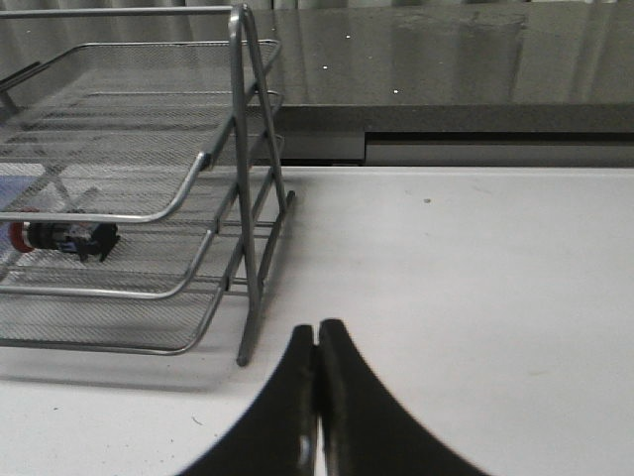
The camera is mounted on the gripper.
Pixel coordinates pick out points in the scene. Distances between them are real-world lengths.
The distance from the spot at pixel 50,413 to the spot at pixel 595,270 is 20.4 in.
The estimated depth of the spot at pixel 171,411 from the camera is 15.4 in.
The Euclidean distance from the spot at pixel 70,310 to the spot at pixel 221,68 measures 12.6 in.
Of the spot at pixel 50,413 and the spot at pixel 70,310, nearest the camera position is the spot at pixel 50,413.
